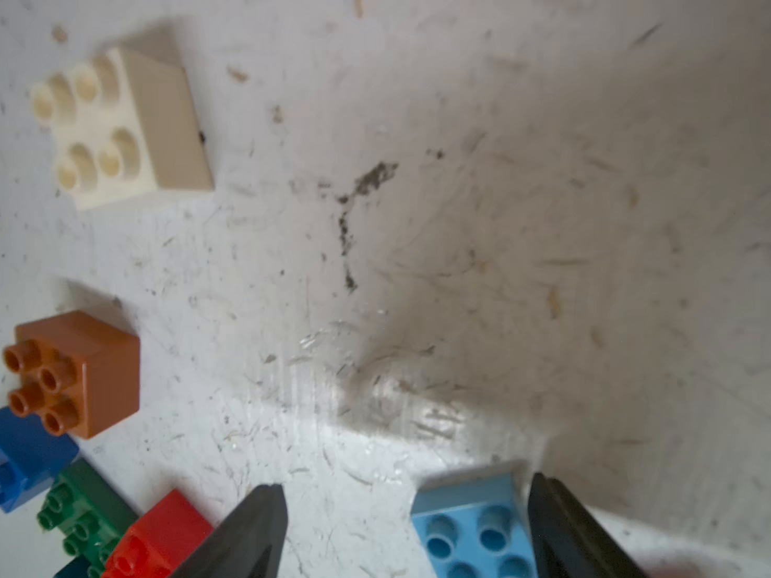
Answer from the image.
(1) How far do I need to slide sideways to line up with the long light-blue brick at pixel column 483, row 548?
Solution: Right: 23 mm.
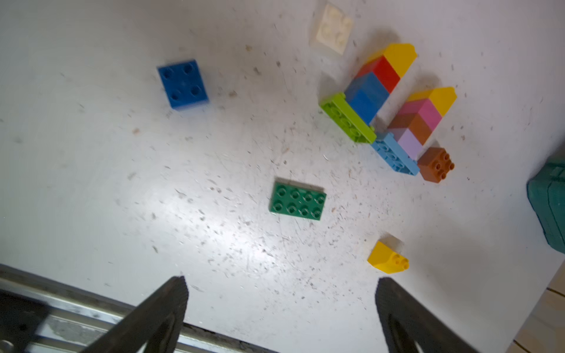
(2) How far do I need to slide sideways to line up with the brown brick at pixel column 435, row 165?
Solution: Right: 192 mm.
